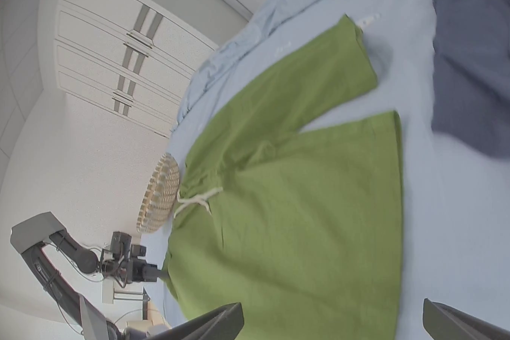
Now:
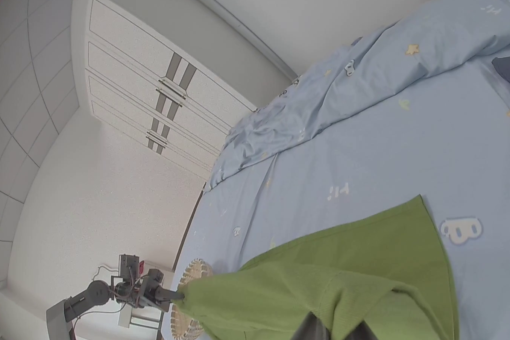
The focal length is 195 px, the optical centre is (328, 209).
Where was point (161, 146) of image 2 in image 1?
[127, 105]
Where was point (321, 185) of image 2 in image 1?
[271, 53]
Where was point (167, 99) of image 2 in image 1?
[134, 52]
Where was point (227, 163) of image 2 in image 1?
[193, 91]
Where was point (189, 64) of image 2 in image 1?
[156, 13]
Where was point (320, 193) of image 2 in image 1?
[269, 58]
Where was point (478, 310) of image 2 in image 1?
[381, 45]
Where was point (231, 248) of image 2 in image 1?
[194, 141]
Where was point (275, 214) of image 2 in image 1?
[233, 91]
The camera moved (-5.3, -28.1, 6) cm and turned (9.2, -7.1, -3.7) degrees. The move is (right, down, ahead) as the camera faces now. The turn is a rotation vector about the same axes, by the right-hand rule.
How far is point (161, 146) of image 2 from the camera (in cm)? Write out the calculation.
In image 1: (127, 105)
Lens distortion: too large to triangulate
Estimated depth ≈ 161.5 cm
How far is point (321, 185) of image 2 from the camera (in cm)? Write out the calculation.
In image 1: (271, 53)
Lens distortion: too large to triangulate
Estimated depth ≈ 41.8 cm
